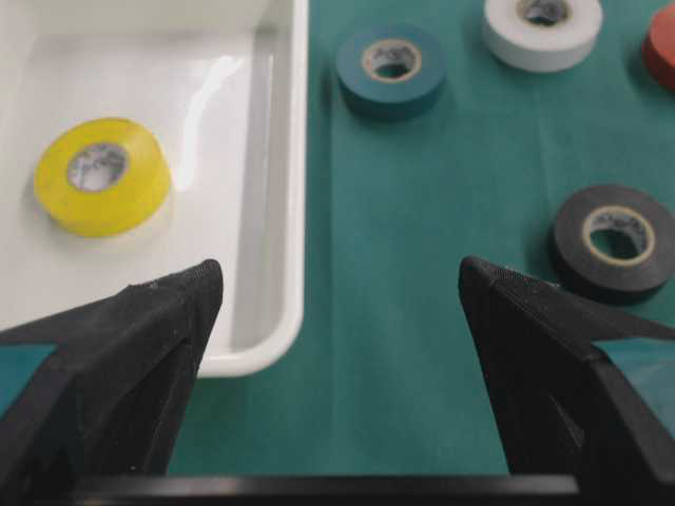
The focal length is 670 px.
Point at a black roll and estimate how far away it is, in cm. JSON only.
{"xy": [616, 241], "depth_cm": 37.5}
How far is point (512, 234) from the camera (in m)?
0.38
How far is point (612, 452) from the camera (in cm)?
9.0
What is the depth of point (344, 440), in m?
0.33
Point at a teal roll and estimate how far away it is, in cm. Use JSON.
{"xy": [392, 71], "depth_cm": 44.6}
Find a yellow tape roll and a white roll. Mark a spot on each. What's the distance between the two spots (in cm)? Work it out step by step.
Yellow tape roll: pixel (102, 174), depth ≈ 41.1 cm
White roll: pixel (544, 31), depth ≈ 43.4 cm
Offset in the image plane ≈ 29.4 cm
Depth offset = 43.4 - 41.1 = 2.3 cm
Distance = sqrt(offset in the image plane^2 + depth offset^2) = sqrt(29.4^2 + 2.3^2) = 29.5 cm
